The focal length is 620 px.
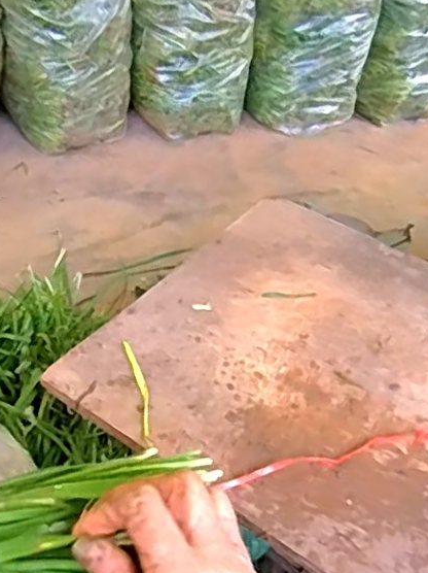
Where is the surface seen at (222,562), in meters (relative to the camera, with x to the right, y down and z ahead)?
(0.004, 0.125, 0.280)

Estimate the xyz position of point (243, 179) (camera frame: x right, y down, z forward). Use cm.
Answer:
(7.1, -26.2, 152.5)

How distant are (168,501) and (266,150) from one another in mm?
1420

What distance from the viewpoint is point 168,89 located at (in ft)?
5.019

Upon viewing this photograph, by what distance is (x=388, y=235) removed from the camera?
1236 mm

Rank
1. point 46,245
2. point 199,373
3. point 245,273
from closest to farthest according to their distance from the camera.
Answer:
point 199,373, point 245,273, point 46,245

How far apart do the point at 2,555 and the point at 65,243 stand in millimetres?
986

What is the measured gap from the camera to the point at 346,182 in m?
1.567

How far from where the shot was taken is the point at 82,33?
1328 millimetres

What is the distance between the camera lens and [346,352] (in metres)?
0.610

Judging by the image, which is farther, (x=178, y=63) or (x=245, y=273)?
(x=178, y=63)

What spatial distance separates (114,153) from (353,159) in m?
0.629

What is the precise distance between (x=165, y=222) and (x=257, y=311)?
0.749 m

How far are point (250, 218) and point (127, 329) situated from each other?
0.828 ft

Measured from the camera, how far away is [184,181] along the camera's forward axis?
149.0 cm

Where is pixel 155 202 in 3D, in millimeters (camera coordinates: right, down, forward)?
(-133, -191, 1405)

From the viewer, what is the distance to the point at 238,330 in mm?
610

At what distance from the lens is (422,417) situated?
56.0cm

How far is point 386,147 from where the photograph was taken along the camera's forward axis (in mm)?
1752

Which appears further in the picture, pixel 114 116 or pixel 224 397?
pixel 114 116

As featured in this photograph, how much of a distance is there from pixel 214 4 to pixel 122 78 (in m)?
0.275

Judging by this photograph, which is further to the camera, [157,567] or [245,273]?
[245,273]

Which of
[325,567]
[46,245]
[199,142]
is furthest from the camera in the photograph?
[199,142]
